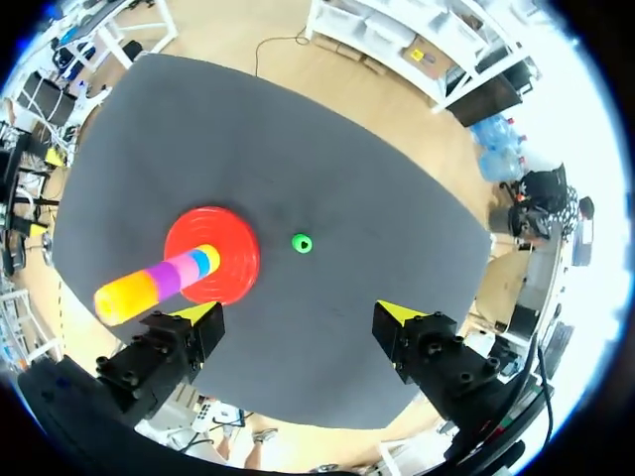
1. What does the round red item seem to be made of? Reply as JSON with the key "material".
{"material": "plastic"}
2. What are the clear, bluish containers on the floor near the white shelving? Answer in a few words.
Large water bottles
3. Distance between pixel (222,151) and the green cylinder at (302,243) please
Roughly 21.6 centimeters in a straight line.
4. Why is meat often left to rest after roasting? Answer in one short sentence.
Resting helps the meat keep more of its juices when it is cut.
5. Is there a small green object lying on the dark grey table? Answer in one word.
Yes
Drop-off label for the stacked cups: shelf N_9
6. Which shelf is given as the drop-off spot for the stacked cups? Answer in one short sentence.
The stacked cups should go to shelf N_9.
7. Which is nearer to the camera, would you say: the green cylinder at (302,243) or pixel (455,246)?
That's the green cylinder at (302,243).
